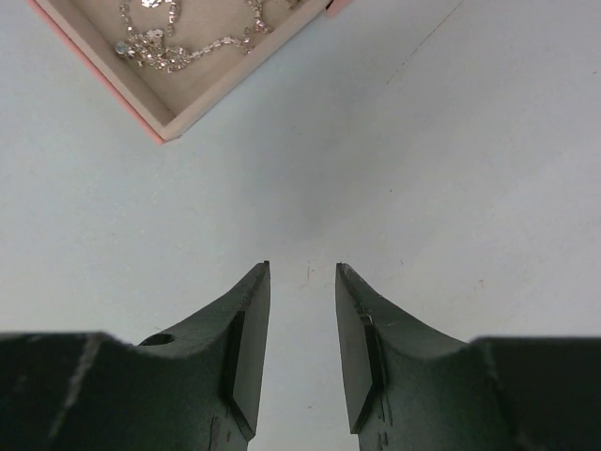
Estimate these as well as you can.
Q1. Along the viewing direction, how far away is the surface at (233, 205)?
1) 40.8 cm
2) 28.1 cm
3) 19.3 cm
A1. 3

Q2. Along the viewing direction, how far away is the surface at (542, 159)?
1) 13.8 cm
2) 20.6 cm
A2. 2

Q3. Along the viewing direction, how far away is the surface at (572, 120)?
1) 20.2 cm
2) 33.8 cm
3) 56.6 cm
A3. 1

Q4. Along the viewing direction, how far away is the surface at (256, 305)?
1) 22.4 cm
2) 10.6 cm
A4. 2

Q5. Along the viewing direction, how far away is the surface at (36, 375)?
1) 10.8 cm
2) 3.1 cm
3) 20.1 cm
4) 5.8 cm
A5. 2

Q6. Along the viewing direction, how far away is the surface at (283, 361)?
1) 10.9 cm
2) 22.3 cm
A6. 2

